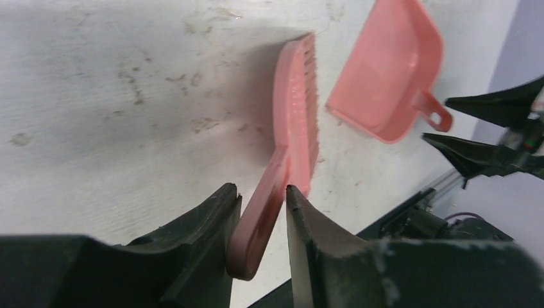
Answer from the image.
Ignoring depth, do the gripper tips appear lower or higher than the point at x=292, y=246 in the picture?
In the picture, the gripper tips appear higher than the point at x=292, y=246.
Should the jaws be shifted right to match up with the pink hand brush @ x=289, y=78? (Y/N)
Y
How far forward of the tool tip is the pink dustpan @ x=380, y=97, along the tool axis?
183 mm forward.
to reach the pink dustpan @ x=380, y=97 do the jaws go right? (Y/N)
Y
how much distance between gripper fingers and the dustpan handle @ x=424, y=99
That's about 282 mm.
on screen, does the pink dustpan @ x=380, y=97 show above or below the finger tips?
In the picture, the pink dustpan @ x=380, y=97 is above the finger tips.
